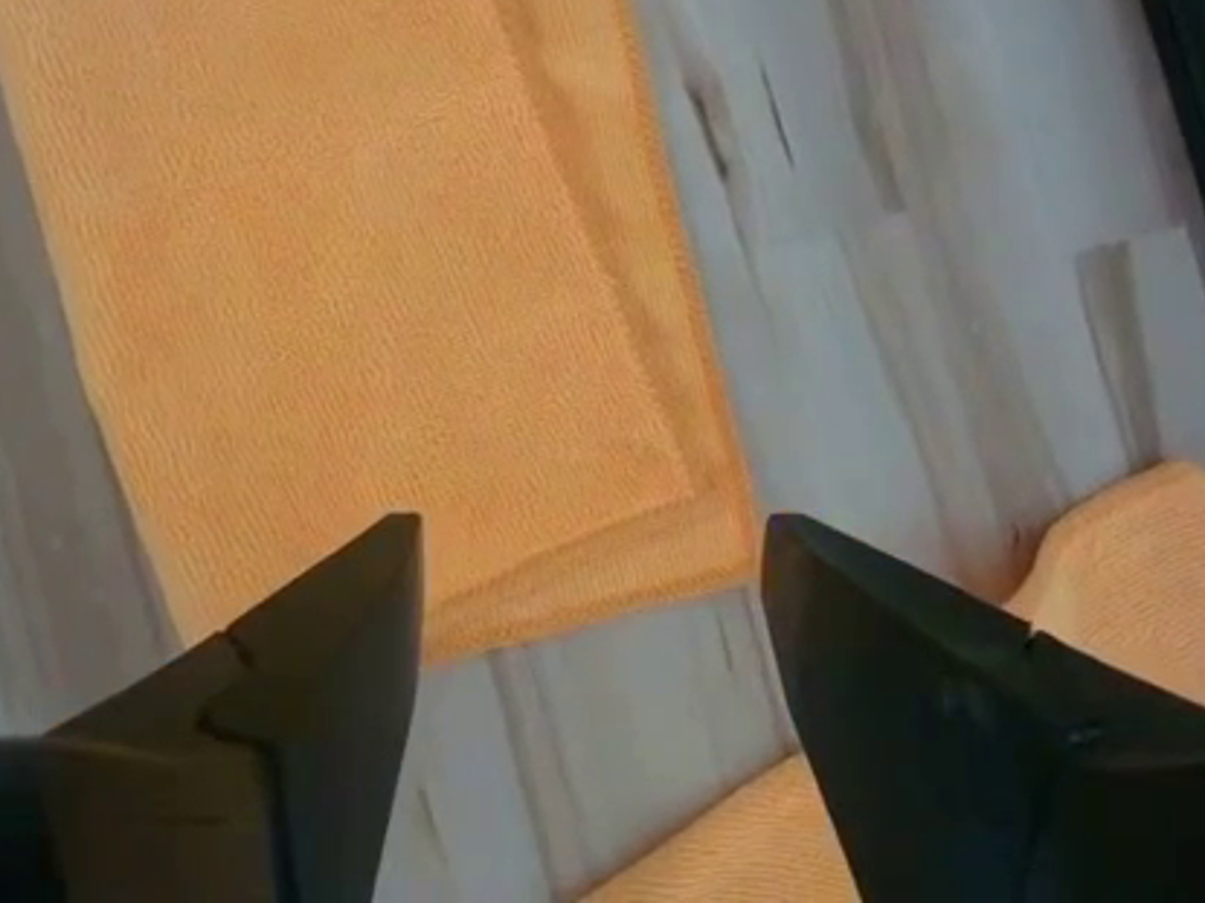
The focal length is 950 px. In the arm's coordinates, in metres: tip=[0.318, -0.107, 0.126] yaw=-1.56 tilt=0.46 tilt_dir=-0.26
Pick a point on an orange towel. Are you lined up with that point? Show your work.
Orange towel: at (1162, 587)
Going straight down, the gripper lands at: (475, 503)
Error right in the image ≈ 0.196 m
Error up in the image ≈ -0.023 m
Image right, in the arm's axes = (cos(yaw), sin(yaw)) = (cos(-1.56), sin(-1.56)) = (0.011, -1.000)
Image up, in the arm's axes = (-sin(yaw), cos(yaw)) = (1.000, 0.011)
Move = error right × image right + error up × image up = 0.196 × (0.011, -1.000) + (-0.023) × (1.000, 0.011) = (-0.021, -0.196) m
Goal = tip + move = (0.318, -0.107) + (-0.021, -0.196) = (0.297, -0.303) m
Distance to move = √((-0.021)² + (-0.196)²) = 0.197 m
Lined up (within 0.02 m)? 0.197 ≥ 0.02, so no
